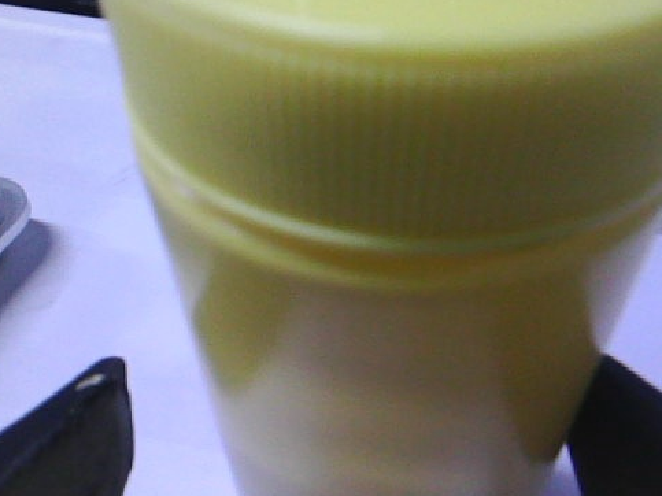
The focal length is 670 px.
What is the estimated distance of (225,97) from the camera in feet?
0.299

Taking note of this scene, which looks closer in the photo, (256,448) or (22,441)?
(22,441)

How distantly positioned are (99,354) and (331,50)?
0.575 ft

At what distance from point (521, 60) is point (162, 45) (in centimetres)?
5.1

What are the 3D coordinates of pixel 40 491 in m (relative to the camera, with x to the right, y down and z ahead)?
(-0.036, 0.030, 0.087)

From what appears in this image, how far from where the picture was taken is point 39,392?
21.9 cm

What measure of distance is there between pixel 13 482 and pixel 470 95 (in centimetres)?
7.1

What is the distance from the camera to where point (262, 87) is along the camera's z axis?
8.7 centimetres

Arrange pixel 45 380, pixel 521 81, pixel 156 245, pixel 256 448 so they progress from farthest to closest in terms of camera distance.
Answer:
pixel 156 245, pixel 45 380, pixel 256 448, pixel 521 81

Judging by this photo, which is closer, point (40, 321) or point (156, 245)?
point (40, 321)

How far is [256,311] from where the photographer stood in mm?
100

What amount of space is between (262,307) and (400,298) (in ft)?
0.069

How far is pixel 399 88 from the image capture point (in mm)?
82

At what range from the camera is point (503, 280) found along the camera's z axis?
0.308 feet

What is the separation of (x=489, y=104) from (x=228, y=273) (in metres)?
0.045

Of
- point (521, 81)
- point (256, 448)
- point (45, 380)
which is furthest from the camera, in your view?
point (45, 380)

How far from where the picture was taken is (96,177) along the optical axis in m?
0.293

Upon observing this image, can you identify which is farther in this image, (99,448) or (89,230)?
(89,230)

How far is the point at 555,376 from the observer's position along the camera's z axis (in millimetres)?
109

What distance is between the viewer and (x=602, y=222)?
0.346ft

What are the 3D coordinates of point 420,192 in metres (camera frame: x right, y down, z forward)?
(0.012, -0.007, 0.088)

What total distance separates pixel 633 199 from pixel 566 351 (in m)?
0.027

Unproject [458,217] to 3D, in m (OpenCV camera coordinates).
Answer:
(0.017, -0.004, 0.091)
